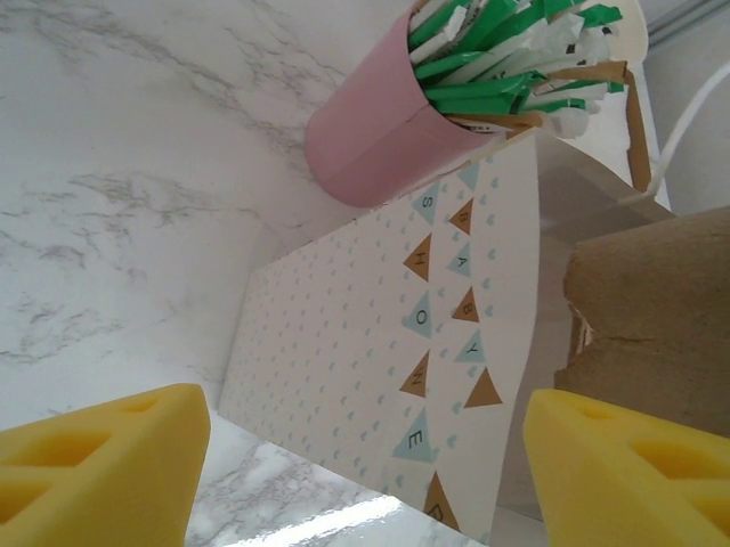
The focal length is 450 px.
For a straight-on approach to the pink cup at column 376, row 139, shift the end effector 0.4 cm right and 0.1 cm up.
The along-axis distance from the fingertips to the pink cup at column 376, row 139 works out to 25.5 cm.
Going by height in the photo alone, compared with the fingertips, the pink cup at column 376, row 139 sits higher.
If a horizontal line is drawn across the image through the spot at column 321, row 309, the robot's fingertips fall below it.
